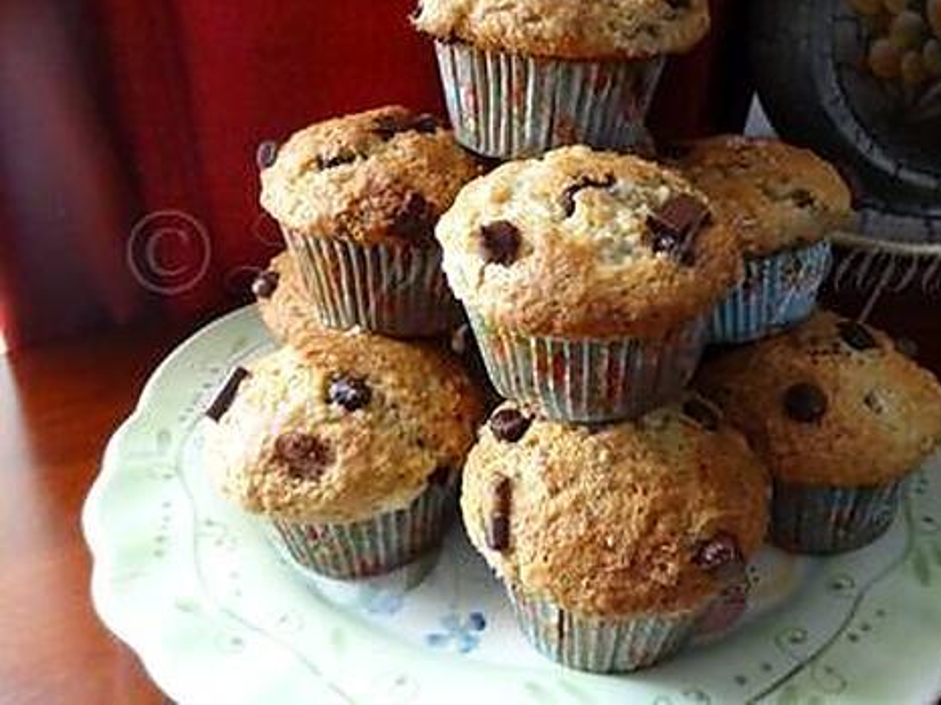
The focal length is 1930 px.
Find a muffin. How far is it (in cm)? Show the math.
Pixel: (616, 528)
Endpoints: (467, 528), (766, 524)
Apparent span = √((766 - 467)² + (528 - 524)²) = 299 px
True span ≈ 7.1 cm
Distance = focal length · true span / apparent span = 1930 · 7.1 / 299 = 45.8 cm
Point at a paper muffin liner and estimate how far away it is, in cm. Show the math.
Pixel: (590, 370)
Endpoints: (487, 368), (693, 372)
Apparent span = √((693 - 487)² + (372 - 368)²) = 206 px
True span ≈ 5.0 cm
Distance = focal length · true span / apparent span = 1930 · 5.0 / 206 = 46.8 cm
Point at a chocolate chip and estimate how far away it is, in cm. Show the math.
Pixel: (499, 516)
Endpoints: (497, 550), (501, 475)
Apparent span = √((501 - 497)² + (550 - 475)²) = 75 px
True span ≈ 1.8 cm
Distance = focal length · true span / apparent span = 1930 · 1.8 / 75 = 46.3 cm
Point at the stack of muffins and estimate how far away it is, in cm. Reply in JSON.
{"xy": [566, 322], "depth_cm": 44.8}
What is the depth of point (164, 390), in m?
0.553
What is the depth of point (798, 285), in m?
0.534
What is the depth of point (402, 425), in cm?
48.7
